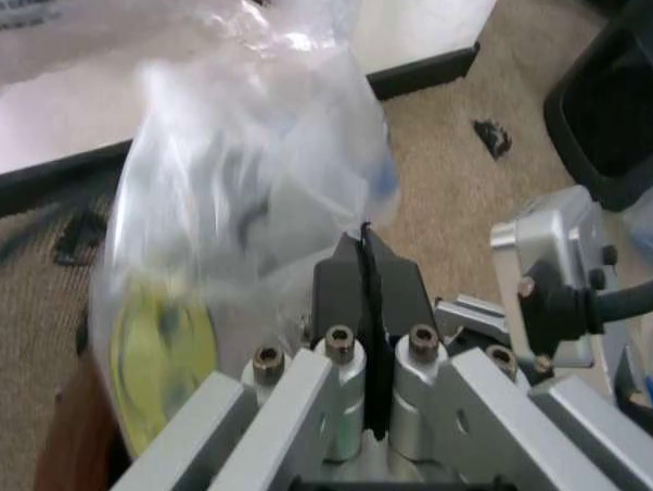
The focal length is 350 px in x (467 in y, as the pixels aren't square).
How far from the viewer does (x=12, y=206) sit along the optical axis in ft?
1.365

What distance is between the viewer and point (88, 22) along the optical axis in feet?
0.818

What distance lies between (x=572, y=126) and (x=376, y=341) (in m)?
0.692

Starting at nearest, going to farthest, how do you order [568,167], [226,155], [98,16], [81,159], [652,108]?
[226,155]
[98,16]
[81,159]
[652,108]
[568,167]

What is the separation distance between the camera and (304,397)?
0.237 ft

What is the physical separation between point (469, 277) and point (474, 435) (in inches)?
19.04

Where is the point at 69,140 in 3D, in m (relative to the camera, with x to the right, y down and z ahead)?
(-0.289, -0.088, 0.397)

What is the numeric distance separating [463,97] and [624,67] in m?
0.232

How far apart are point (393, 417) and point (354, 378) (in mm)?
18

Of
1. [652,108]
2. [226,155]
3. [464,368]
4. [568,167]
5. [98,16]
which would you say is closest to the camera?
[464,368]

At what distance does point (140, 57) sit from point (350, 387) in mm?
379

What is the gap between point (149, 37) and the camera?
29.9cm

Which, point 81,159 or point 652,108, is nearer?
point 81,159

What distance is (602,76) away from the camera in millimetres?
561

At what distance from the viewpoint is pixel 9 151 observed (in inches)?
14.69

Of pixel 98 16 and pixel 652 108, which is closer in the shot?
pixel 98 16

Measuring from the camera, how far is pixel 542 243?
0.118 m

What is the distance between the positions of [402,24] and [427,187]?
7.33 inches

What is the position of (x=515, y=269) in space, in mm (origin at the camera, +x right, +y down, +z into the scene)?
(68, 7, 126)

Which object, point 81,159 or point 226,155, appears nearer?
point 226,155

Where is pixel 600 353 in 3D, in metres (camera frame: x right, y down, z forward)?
(0.091, 0.027, 0.115)

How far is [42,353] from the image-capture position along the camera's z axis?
1.261 ft

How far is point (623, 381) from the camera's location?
0.127 metres
